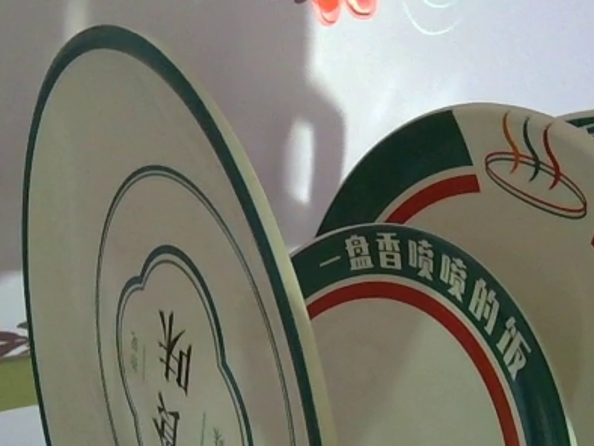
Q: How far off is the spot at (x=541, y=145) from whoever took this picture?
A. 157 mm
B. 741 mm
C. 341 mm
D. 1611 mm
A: A
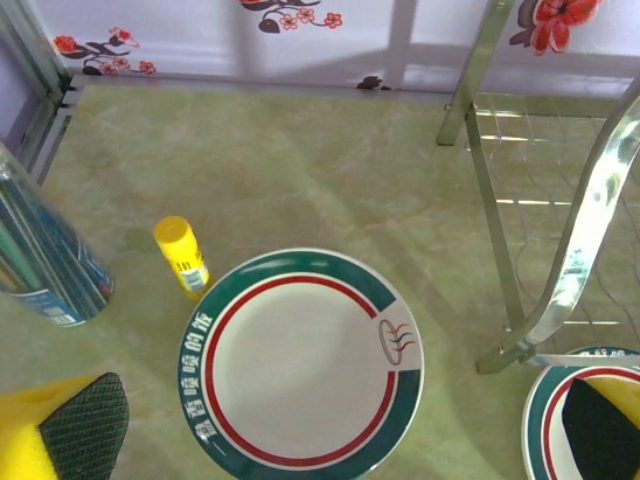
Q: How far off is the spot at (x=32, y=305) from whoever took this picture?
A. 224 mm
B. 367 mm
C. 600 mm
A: B
